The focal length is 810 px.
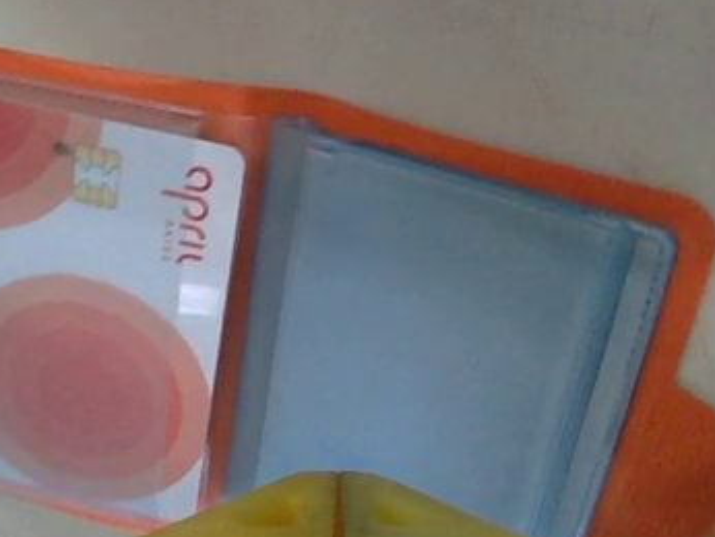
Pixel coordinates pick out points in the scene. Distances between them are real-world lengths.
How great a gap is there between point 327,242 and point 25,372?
73 millimetres

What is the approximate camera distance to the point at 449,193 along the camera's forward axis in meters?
0.14

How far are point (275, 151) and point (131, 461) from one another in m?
0.08

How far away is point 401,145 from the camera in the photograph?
0.14m

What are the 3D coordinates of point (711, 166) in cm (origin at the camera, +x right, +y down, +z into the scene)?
(5.1, -1.5, 11.8)

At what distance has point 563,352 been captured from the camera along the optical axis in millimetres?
136

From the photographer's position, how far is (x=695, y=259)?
123 mm

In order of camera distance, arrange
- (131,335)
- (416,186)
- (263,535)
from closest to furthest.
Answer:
(263,535), (416,186), (131,335)

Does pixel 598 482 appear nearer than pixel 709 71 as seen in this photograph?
No

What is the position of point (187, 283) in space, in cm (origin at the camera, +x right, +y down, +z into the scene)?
(-3.2, 0.3, 15.4)

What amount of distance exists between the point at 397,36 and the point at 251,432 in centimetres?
8.4

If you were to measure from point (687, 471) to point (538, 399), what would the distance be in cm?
2.5

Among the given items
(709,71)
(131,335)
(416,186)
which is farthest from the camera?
(131,335)

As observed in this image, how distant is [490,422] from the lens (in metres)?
0.14

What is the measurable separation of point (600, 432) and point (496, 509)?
25mm

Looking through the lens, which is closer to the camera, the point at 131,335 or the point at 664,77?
the point at 664,77

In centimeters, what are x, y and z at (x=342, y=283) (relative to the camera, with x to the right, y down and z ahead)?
(-0.3, 0.3, 15.1)

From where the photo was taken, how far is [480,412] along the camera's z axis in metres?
0.14

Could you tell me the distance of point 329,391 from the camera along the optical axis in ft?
0.52

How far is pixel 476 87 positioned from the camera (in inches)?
5.17

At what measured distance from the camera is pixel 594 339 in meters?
0.13

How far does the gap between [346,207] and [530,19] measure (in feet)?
0.15

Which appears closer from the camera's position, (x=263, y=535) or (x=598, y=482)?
(x=263, y=535)
